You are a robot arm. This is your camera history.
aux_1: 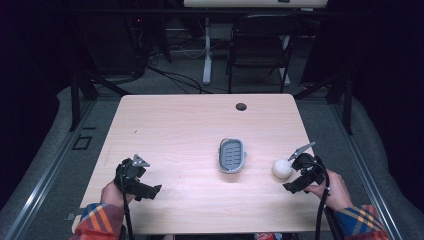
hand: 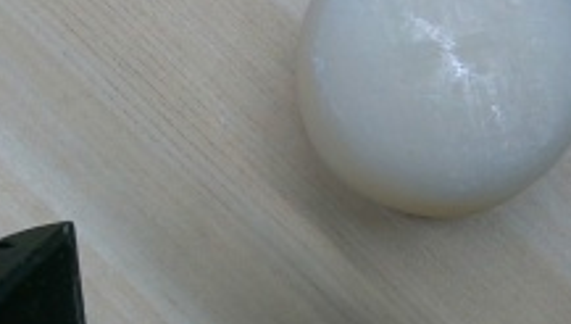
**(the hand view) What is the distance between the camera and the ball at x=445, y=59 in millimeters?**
113 mm

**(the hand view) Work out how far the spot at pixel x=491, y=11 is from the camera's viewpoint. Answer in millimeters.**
114 mm

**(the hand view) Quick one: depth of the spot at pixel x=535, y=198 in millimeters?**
153 mm

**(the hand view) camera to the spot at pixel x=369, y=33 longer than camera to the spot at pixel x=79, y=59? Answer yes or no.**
No

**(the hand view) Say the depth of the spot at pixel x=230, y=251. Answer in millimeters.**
149 mm

